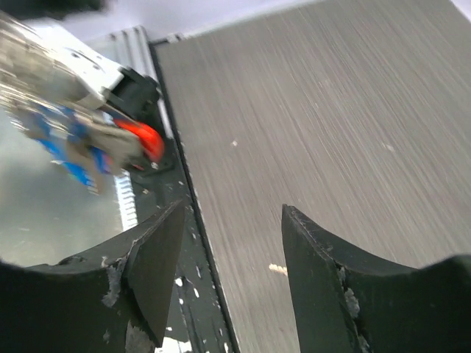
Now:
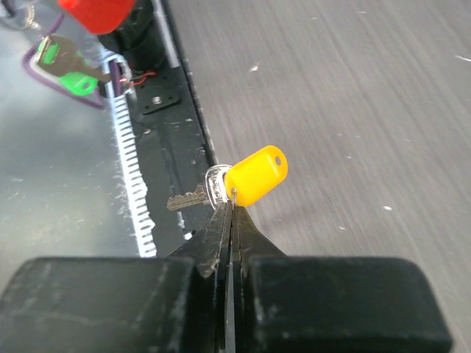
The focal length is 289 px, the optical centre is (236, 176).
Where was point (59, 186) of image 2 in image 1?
[63, 236]
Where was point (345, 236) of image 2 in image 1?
hidden
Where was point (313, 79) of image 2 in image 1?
[279, 154]
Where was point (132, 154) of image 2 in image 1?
[132, 209]
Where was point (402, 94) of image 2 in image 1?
[344, 170]
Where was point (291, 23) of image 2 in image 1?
[263, 109]
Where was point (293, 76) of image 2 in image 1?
[264, 151]
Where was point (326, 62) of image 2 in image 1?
[289, 142]
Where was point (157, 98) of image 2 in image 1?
[154, 164]
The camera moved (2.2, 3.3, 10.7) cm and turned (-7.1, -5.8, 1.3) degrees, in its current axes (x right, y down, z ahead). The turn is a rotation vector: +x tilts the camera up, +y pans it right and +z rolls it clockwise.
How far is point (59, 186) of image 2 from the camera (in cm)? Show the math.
Same point in image 1: (63, 236)
Lens distortion: small
With the camera's turn undone = (63, 236) rotated by (7.1, 5.8, -1.3) degrees = (104, 201)
Shift in x = 104 - 59 = 45 px
Pixels from centre = 104 - 236 = -132 px
Depth = (focal length * move right - pixels from centre * move ahead) / shift = (289 * 2.2 - (-132) * 10.7) / 45 = (635.8 - (-1412.4)) / 45 = 2048.2 / 45 = 45.5 cm
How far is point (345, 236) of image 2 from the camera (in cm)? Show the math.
Same point in image 1: hidden, so can't triangulate
Depth: about 35.4 cm
